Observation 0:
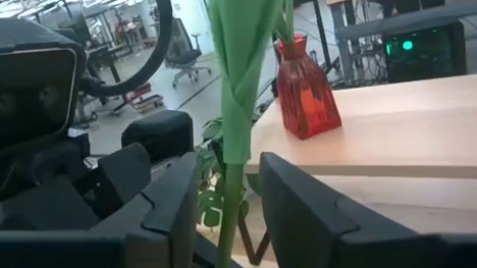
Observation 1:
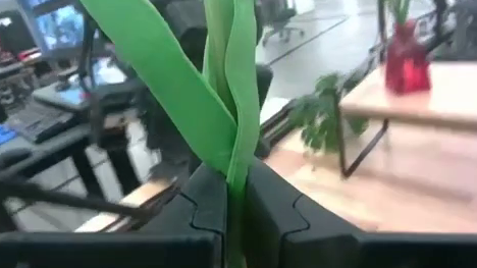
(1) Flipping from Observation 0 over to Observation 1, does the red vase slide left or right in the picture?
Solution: right
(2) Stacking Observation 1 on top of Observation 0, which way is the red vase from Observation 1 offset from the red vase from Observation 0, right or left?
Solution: right
